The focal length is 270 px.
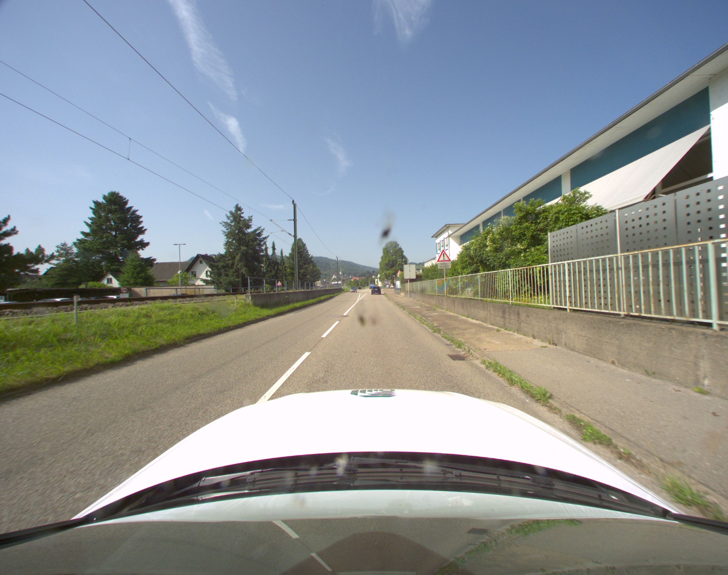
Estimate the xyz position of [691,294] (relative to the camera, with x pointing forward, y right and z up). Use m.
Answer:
(3.78, 4.47, -0.12)

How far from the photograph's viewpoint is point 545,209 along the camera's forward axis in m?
10.5

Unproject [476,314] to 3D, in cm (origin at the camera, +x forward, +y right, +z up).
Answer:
(1098, 433, -115)

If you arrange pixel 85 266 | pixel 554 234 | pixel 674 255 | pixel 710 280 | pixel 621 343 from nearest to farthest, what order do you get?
pixel 710 280, pixel 674 255, pixel 621 343, pixel 554 234, pixel 85 266

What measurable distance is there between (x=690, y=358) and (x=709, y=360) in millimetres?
212

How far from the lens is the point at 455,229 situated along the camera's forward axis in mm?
31961

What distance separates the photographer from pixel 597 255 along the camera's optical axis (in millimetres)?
5351

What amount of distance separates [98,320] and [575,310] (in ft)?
38.0

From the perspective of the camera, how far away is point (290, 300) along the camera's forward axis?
23211 mm

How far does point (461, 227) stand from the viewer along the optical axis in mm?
27596

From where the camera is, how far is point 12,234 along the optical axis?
58.3 feet

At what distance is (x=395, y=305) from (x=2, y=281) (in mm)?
28451

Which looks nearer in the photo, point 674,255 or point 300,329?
point 674,255

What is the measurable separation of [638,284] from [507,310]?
3911 mm

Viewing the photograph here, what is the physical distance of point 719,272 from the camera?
3.48m

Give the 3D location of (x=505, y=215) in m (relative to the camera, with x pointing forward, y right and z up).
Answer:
(11.56, 5.78, 2.95)

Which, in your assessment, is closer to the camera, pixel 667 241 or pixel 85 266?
pixel 667 241

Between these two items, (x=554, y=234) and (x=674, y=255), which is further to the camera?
(x=554, y=234)

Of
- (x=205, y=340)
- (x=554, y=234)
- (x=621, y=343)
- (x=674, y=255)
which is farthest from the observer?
(x=205, y=340)

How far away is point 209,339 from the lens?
28.1 feet

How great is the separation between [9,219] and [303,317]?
21.2m

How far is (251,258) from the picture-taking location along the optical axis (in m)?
53.4

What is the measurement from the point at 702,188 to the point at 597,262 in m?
1.93
